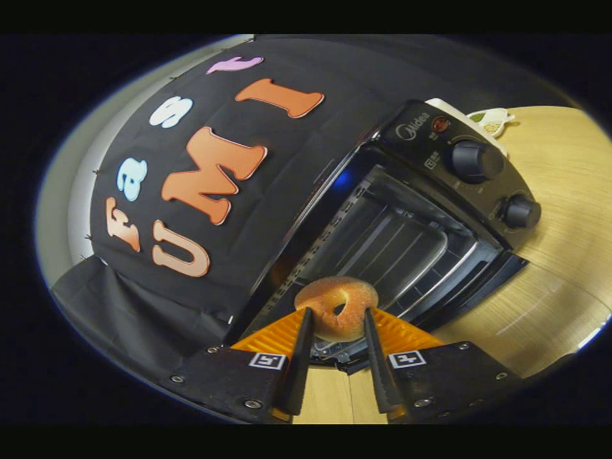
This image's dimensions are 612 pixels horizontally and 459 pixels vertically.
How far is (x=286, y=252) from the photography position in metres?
0.147

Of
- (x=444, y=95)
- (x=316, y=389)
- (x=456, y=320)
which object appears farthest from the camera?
(x=444, y=95)

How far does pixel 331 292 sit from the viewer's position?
14.1 cm

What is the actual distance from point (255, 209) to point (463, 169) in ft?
1.864

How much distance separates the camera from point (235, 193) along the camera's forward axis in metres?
0.588

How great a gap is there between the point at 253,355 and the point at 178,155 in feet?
2.272

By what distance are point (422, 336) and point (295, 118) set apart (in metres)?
0.620

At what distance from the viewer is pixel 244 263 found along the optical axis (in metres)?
0.662

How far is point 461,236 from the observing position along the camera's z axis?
152mm

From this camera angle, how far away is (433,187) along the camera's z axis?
0.117 meters

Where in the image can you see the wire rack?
(396, 245)

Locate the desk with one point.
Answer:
(569, 210)

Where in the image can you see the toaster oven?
(409,217)

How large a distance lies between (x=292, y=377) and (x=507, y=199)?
19.4cm

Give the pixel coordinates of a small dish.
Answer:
(491,119)

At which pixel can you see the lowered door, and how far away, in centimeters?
[340,350], 21.6 centimeters

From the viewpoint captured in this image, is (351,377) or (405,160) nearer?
(405,160)

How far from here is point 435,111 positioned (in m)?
0.099

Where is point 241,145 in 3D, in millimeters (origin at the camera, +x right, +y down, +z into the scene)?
(-195, -277, 538)

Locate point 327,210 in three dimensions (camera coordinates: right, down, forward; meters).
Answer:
(0.014, -0.015, 0.136)

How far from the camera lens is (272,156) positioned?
21.95 inches
